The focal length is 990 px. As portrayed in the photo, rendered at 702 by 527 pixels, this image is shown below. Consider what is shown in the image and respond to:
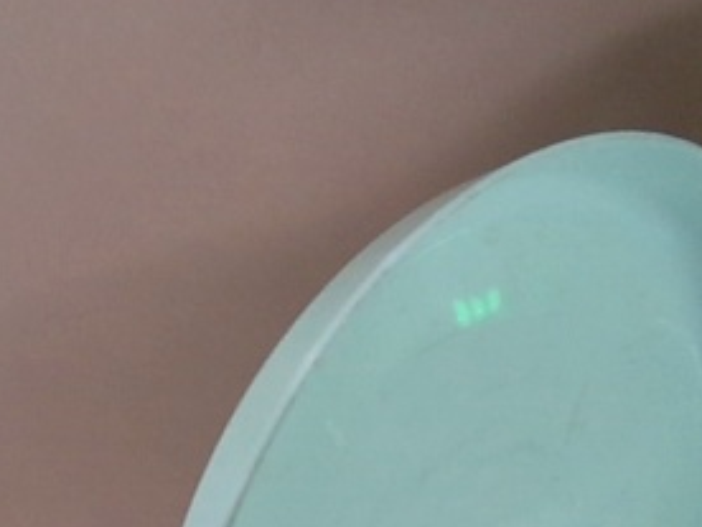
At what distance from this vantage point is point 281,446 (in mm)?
144

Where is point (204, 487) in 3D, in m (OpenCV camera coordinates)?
(-0.021, 0.032, 0.136)

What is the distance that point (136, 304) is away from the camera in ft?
1.211

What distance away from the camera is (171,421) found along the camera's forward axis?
39.1 centimetres

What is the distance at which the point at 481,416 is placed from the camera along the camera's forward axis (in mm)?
168

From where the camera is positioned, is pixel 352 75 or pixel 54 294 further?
pixel 54 294

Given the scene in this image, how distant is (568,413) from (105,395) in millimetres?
254

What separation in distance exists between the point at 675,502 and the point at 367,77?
0.533 feet

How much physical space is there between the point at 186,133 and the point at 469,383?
19.9 centimetres

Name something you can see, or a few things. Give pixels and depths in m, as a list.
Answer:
- green plate [520,525]: 0.180 m

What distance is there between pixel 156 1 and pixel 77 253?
0.100 meters

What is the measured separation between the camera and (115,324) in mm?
375

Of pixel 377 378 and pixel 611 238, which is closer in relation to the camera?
pixel 377 378

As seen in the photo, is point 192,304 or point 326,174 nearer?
point 326,174

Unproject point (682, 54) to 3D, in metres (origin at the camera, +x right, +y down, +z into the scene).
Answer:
(0.093, -0.059, 0.302)

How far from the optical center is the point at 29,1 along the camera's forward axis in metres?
0.326

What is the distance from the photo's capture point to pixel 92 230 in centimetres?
35.9

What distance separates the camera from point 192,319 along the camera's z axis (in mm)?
369
